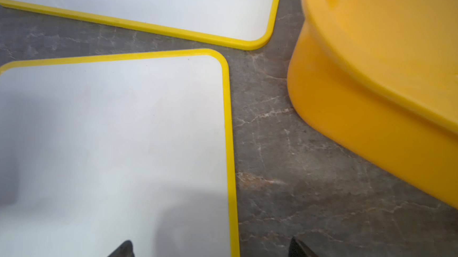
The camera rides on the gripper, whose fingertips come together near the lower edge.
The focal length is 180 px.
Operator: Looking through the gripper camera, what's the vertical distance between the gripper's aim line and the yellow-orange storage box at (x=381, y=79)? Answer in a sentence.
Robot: In the gripper frame, the vertical correction needed to align with the yellow-orange storage box at (x=381, y=79) is 0.081 m up.
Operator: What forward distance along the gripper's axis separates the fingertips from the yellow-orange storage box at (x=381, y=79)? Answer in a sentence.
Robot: The approach-axis offset between the TCP and the yellow-orange storage box at (x=381, y=79) is 0.007 m.
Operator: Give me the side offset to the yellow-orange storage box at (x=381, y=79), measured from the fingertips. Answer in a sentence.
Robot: I need to move sideways to line up with the yellow-orange storage box at (x=381, y=79), and the move is 0.062 m right.
